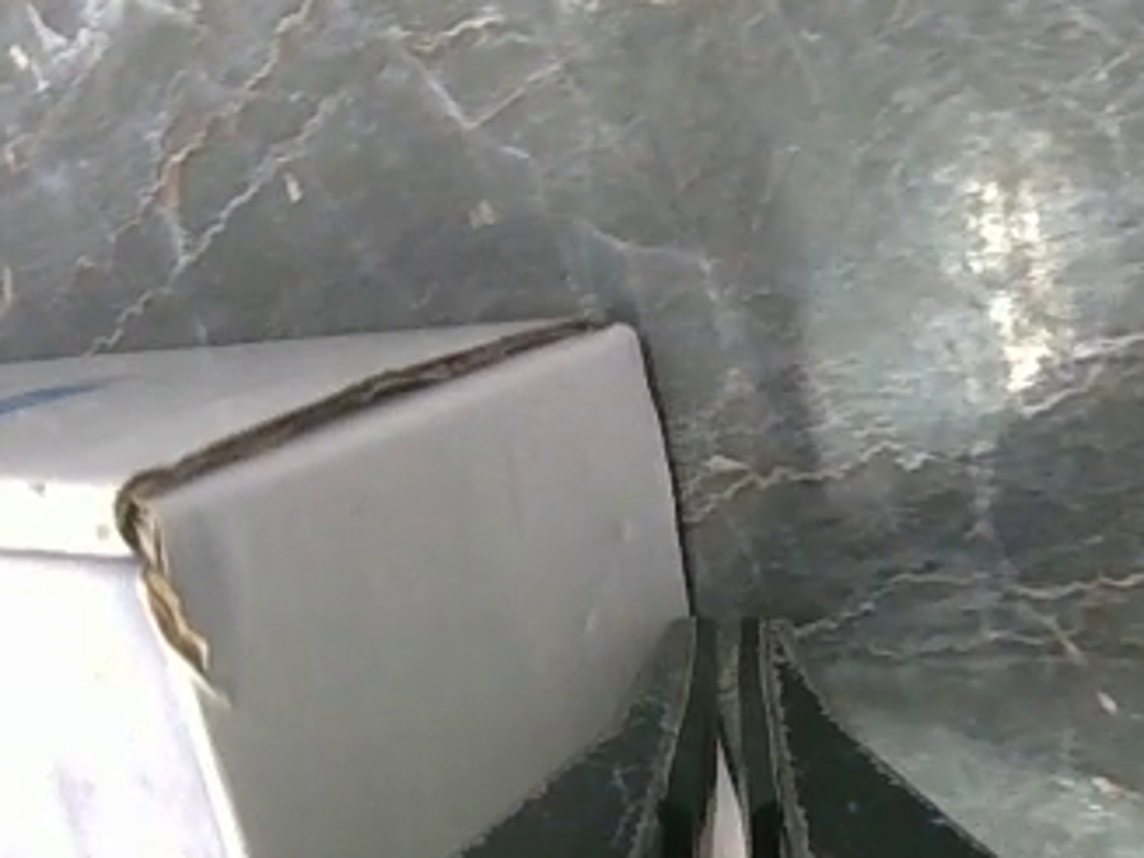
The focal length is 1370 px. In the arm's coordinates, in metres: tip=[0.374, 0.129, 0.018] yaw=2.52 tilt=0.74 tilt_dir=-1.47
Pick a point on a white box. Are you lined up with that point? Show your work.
White box: pixel (243, 618)
Spot straight below the gripper: (728, 656)
Gap right in the image ≈ -0.014 m
Gap up in the image ≈ 0.022 m
Image right, in the arm's axes = (cos(yaw), sin(yaw)) = (cos(2.52), sin(2.52)) = (-0.813, 0.582)
Image up, in the arm's axes = (-sin(yaw), cos(yaw)) = (-0.582, -0.813)
Move = gap right × image right + gap up × image up = -0.014 × (-0.813, 0.582) + 0.022 × (-0.582, -0.813) = (-0.001, -0.026) m
Goal = tip + move = (0.374, 0.129) + (-0.001, -0.026) = (0.373, 0.103) m
Distance to move = √((-0.001)² + (-0.026)²) = 0.026 m
Lined up (within 0.02 m)? 0.026 ≥ 0.02, so no
